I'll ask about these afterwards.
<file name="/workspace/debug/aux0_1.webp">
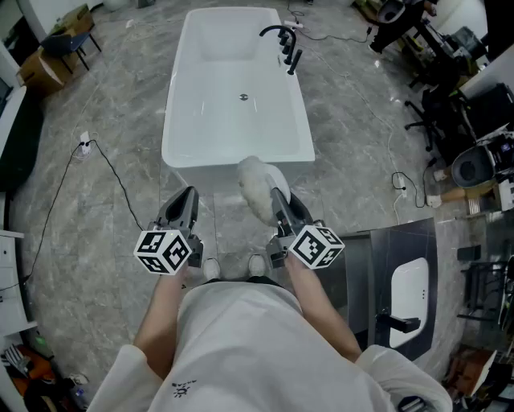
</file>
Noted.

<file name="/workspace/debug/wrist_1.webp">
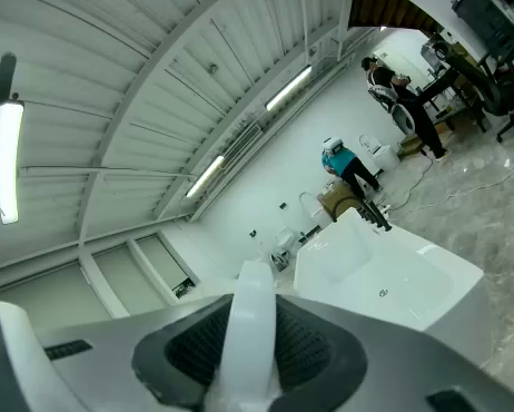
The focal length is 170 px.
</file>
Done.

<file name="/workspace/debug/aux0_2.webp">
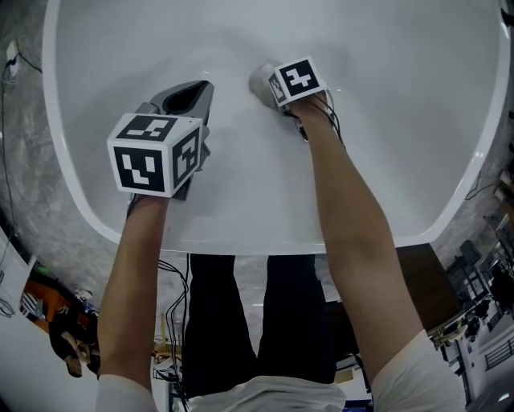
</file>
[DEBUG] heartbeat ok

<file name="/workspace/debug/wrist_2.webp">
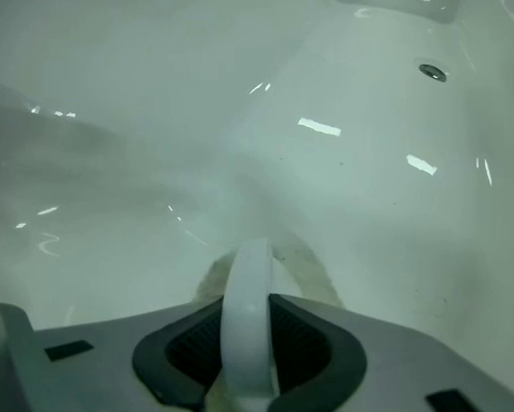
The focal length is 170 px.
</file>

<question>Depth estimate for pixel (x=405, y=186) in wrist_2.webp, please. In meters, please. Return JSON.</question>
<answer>{"value_m": 0.17}</answer>
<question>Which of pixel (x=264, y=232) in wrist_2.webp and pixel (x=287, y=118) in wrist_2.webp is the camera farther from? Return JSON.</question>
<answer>{"value": "pixel (x=287, y=118) in wrist_2.webp"}</answer>
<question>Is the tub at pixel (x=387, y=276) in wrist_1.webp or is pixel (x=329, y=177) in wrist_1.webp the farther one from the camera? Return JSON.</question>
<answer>{"value": "pixel (x=329, y=177) in wrist_1.webp"}</answer>
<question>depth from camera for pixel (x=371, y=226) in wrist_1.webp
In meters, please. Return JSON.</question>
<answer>{"value_m": 0.96}</answer>
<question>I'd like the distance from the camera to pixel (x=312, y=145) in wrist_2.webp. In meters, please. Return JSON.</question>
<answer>{"value_m": 0.23}</answer>
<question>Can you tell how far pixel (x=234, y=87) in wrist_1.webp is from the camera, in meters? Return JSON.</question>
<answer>{"value_m": 2.34}</answer>
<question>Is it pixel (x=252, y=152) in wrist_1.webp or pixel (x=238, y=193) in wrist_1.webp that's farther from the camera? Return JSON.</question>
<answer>{"value": "pixel (x=238, y=193) in wrist_1.webp"}</answer>
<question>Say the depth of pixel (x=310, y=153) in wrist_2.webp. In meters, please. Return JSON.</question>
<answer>{"value_m": 0.23}</answer>
